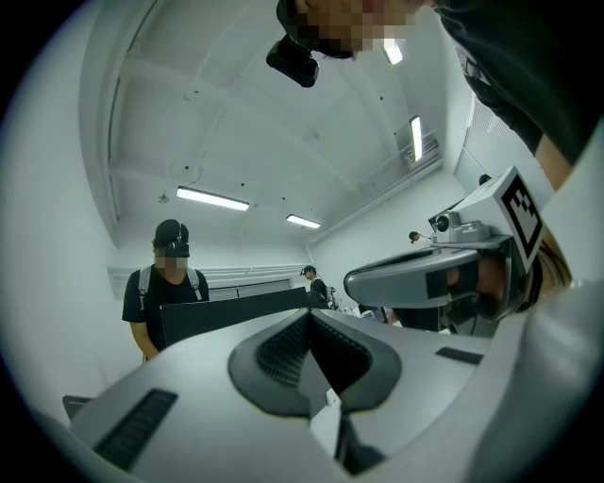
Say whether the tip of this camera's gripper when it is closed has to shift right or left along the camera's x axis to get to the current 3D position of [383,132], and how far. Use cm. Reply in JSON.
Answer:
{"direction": "right", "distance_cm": 176.6}

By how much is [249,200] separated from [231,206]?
81.9cm

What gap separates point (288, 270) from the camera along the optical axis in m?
3.999

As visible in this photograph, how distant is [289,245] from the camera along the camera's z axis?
15.395ft

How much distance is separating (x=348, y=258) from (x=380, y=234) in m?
1.135

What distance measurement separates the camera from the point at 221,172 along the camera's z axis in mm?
2226

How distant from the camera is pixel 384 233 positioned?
355.2 centimetres

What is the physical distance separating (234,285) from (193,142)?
2978 mm

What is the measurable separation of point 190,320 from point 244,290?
3.385m

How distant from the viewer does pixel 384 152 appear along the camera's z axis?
299.0 cm

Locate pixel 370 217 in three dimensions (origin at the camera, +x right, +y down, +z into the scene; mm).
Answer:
(1914, -650, 3856)

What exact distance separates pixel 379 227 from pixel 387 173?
1646 mm

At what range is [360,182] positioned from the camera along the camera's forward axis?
3.672 m

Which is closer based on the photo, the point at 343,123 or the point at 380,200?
the point at 343,123

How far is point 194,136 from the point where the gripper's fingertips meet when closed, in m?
2.661

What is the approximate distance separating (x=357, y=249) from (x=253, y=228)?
3000 mm

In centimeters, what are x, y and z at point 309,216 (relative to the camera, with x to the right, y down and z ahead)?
(16.3, -72.6, 434.9)

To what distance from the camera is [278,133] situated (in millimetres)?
1881

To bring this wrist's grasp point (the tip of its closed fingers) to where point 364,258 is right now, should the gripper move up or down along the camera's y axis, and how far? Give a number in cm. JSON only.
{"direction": "down", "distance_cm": 47.8}

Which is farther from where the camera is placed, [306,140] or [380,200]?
[380,200]

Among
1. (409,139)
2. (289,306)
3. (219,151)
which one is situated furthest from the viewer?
(409,139)

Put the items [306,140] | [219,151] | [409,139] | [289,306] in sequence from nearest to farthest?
[289,306]
[219,151]
[306,140]
[409,139]

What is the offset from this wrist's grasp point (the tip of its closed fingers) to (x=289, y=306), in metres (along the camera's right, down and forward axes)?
(-0.074, 0.248, 0.501)

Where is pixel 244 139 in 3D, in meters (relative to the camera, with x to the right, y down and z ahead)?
(-0.937, -1.611, 1.901)

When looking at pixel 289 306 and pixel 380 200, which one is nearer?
pixel 289 306

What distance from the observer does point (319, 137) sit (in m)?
2.252

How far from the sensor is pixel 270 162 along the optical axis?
2.453m
